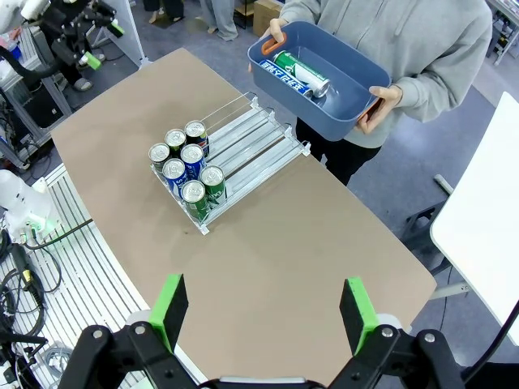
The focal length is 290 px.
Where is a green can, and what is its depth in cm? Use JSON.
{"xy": [212, 176], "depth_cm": 62.3}
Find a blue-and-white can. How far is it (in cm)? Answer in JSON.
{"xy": [191, 154], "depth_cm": 64.1}
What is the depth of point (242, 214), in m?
0.741
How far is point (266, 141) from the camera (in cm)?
82.5
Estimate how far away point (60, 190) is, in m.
0.884
